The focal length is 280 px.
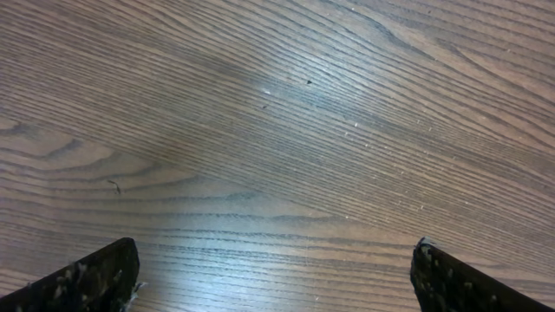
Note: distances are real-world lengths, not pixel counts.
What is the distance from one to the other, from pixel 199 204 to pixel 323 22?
0.565 feet

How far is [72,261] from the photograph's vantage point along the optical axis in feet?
0.76

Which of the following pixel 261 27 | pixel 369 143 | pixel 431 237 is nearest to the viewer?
pixel 261 27

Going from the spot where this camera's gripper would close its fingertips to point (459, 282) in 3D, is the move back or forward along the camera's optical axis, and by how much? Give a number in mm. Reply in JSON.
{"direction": "back", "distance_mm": 23}

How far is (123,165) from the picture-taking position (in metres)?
0.22

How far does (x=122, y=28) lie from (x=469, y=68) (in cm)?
27.1

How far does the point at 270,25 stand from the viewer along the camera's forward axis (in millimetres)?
209

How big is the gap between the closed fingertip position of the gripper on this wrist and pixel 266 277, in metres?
0.17

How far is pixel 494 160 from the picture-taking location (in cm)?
24.7

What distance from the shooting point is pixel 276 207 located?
0.24 m

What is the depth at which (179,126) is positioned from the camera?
217 millimetres

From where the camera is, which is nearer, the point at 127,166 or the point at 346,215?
the point at 127,166

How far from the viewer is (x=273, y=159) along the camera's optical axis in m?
0.23

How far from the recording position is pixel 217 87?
21.4 cm

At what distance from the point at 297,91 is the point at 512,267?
0.27 meters

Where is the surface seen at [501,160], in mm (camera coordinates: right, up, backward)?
(199, -4, -248)

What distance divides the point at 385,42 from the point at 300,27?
2.68 inches

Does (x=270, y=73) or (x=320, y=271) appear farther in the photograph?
(x=320, y=271)

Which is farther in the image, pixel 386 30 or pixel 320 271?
pixel 320 271

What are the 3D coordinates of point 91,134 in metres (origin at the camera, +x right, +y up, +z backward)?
(-0.142, 0.017, -0.212)

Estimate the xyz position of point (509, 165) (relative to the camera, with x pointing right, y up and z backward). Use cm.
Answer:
(20.7, -0.8, -25.0)

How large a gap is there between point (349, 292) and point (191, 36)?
257 mm

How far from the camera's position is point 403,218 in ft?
0.82

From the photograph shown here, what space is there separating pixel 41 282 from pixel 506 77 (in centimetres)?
31.3

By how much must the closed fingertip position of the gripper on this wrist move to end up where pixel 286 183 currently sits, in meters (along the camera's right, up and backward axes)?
(0.008, 0.012, -0.139)

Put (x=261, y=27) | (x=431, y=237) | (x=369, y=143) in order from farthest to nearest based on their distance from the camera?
(x=431, y=237) > (x=369, y=143) > (x=261, y=27)

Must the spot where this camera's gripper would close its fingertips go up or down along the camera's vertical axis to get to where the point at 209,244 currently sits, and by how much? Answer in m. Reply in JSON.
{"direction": "down", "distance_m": 0.041}
